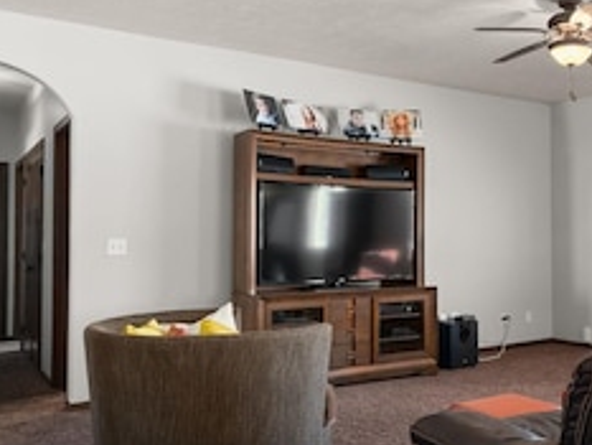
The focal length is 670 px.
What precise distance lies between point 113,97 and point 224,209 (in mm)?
1084

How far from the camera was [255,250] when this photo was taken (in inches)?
213

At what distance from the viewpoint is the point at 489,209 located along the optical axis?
668 centimetres

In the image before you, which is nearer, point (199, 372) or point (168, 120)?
point (199, 372)

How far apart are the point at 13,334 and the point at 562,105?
6811mm

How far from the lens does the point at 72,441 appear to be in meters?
4.41

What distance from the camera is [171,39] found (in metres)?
5.58

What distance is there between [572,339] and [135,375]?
16.7ft

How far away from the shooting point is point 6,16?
204 inches

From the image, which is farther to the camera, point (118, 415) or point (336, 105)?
point (336, 105)

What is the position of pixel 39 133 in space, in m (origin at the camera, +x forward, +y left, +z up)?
(7.15, 2.15, 0.78)

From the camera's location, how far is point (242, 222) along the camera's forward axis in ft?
18.1

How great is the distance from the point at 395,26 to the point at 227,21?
3.74 feet

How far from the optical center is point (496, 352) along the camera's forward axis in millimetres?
6483

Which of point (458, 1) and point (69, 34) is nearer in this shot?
point (458, 1)

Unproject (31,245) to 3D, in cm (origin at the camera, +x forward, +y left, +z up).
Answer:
(761, 238, -26)

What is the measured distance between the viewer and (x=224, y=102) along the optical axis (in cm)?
576

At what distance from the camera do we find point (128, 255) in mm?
5437

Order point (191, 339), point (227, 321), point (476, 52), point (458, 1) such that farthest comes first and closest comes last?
point (476, 52)
point (458, 1)
point (227, 321)
point (191, 339)

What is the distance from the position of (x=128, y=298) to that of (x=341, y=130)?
2.09m

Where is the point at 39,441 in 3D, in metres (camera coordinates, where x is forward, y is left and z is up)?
(4.48, 1.40, -1.29)

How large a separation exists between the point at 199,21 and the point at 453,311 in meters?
3.38

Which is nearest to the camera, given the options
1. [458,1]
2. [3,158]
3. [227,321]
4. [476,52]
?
[227,321]
